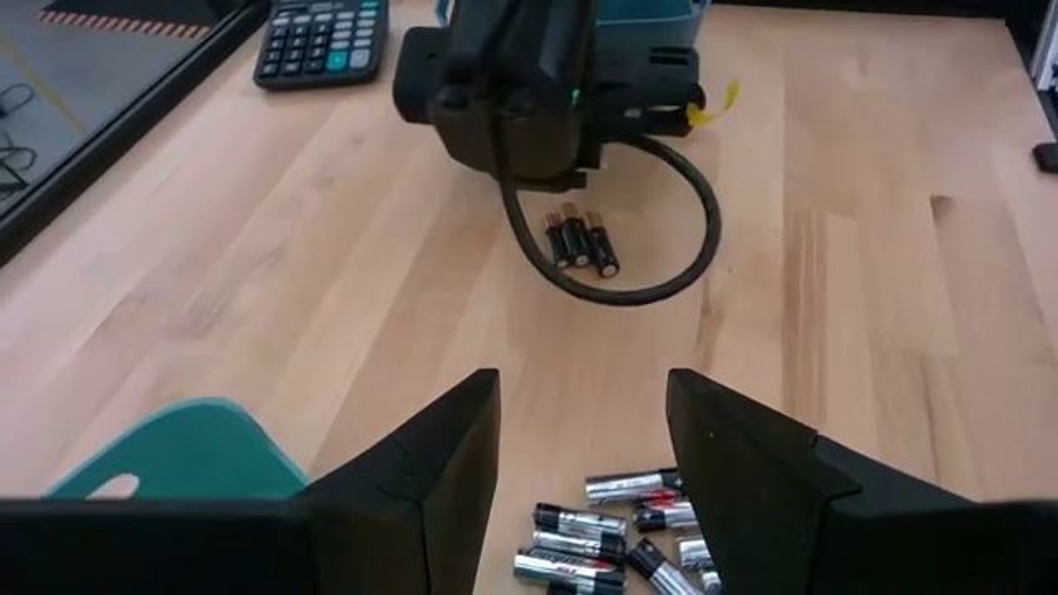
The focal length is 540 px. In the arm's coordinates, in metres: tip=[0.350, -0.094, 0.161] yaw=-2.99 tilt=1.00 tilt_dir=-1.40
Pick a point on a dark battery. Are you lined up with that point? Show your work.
Dark battery: pixel (604, 257)
Spot straight below the gripper: (570, 562)
Error right in the image ≈ 0.028 m
Error up in the image ≈ 0.176 m
Image right, in the arm's axes = (cos(yaw), sin(yaw)) = (cos(-2.99), sin(-2.99)) = (-0.989, -0.151)
Image up, in the arm's axes = (-sin(yaw), cos(yaw)) = (0.151, -0.989)
Move = error right × image right + error up × image up = 0.028 × (-0.989, -0.151) + 0.176 × (0.151, -0.989) = (-0.001, -0.178) m
Goal = tip + move = (0.350, -0.094) + (-0.001, -0.178) = (0.349, -0.272) m
Length of the move = √((-0.001)² + (-0.178)²) = 0.178 m
Lined up (within 0.02 m)? 0.178 ≥ 0.02, so no
